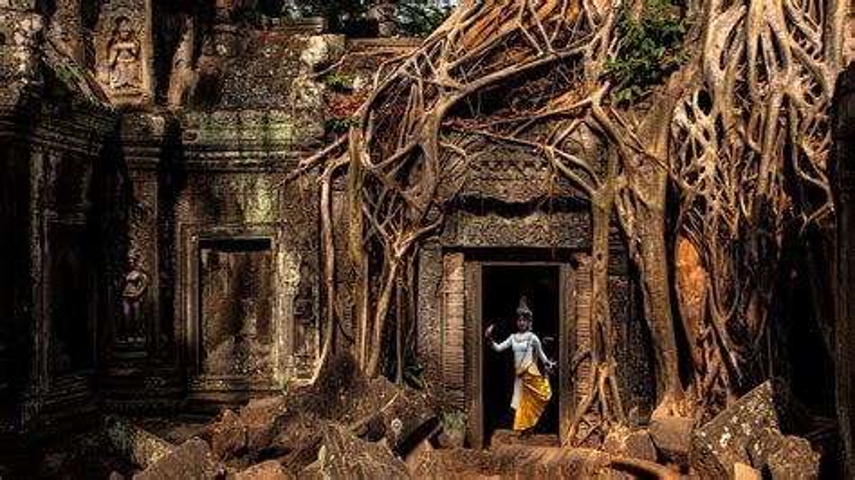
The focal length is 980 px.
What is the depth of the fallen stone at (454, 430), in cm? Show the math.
Endpoints: (452, 408), (452, 448)
Physical span ≈ 32.1 cm
Span in pixels = 448 - 408 = 40 px
Distance = focal length * physical span / span in pixels = 980 * 32.1 / 40 = 786.5 cm
